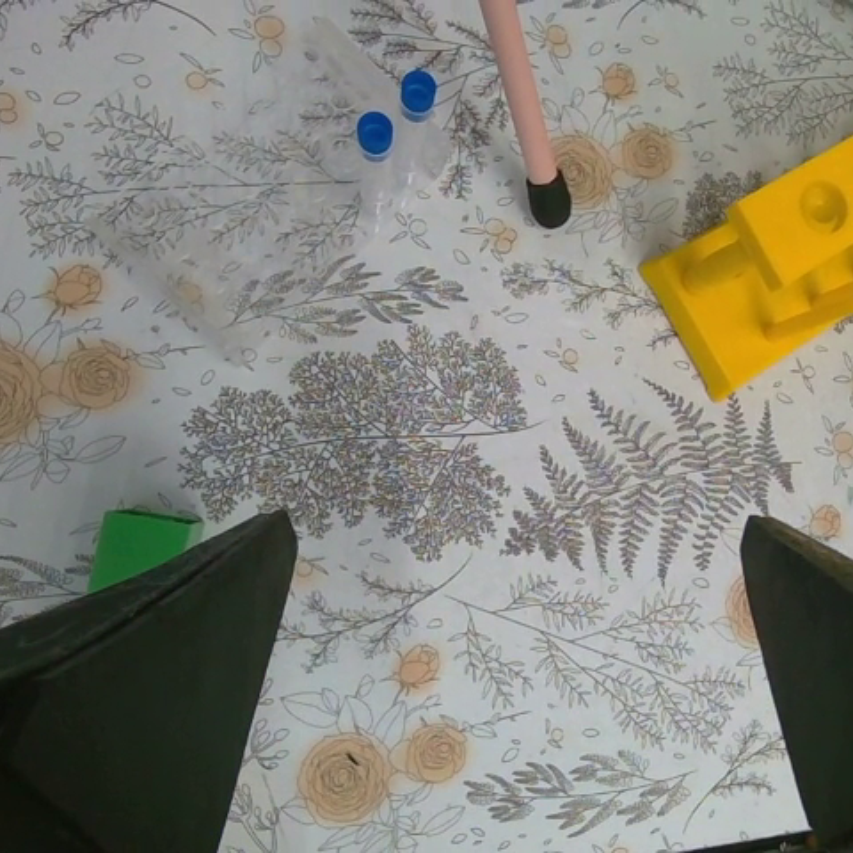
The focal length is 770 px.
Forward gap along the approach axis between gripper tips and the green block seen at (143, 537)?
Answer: 7.4 cm
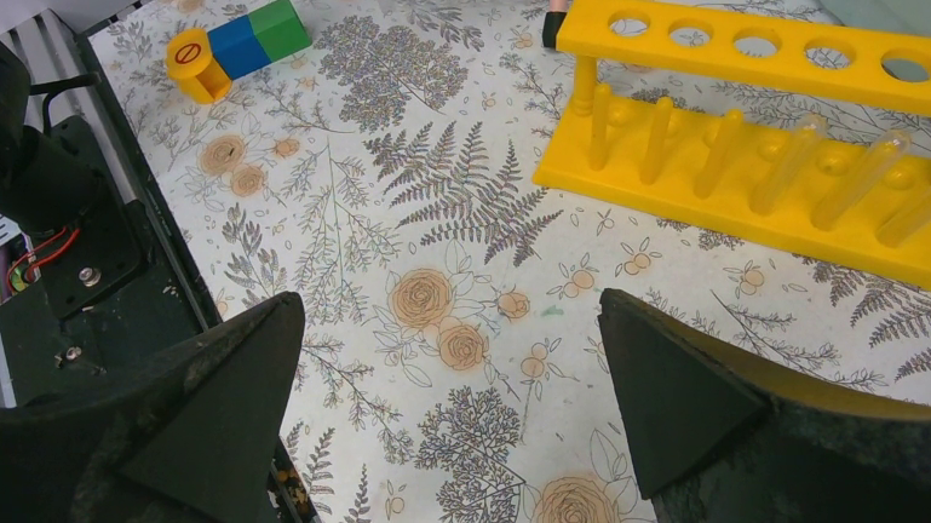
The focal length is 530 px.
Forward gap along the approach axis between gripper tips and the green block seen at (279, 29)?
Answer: 33.2 cm
